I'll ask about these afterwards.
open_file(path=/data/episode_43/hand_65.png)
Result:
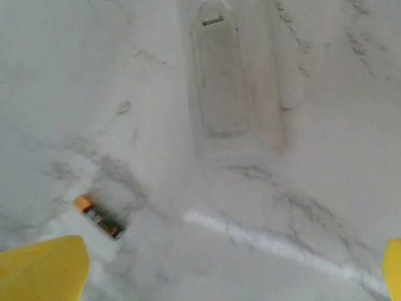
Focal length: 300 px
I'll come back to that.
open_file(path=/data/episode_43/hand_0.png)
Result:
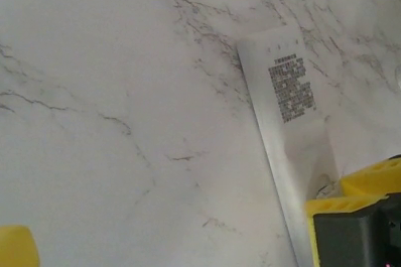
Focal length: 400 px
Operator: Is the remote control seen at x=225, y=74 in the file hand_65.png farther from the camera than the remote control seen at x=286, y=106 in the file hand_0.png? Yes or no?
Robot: No
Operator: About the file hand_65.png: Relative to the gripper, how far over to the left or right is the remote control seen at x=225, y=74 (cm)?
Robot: 0.5 centimeters left
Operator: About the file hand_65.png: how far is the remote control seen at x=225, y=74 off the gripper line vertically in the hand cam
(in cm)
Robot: 3.7 centimeters up
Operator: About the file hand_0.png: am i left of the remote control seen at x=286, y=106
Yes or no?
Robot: Yes
